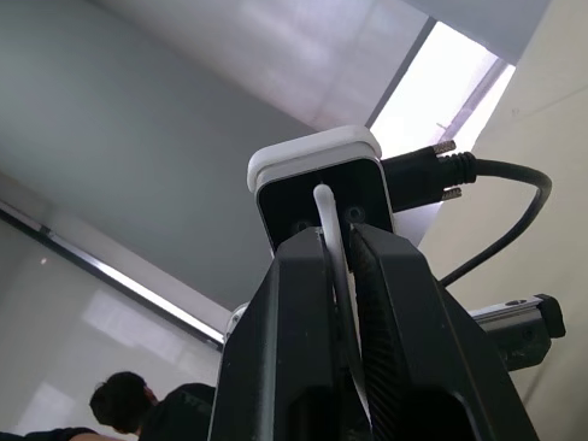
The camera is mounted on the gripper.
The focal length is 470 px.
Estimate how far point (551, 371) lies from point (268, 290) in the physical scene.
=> 27.6 cm
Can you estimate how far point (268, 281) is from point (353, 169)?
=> 7.9 cm
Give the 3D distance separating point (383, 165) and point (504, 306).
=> 8.7 cm
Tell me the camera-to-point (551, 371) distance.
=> 28.7 cm
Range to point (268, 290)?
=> 7.4 cm
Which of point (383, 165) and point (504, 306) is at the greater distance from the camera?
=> point (504, 306)
